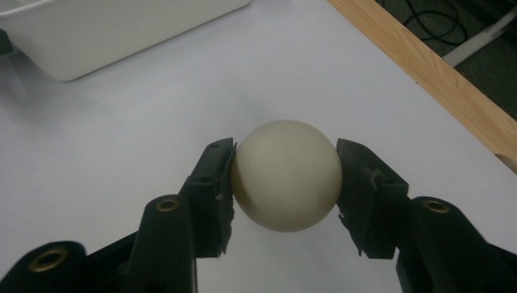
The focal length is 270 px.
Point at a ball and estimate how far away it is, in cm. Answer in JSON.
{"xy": [285, 164], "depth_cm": 8.6}
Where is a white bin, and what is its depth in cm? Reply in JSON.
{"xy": [74, 34], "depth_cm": 24.2}
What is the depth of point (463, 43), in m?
1.265
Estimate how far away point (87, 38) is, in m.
0.252
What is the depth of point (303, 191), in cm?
8.4
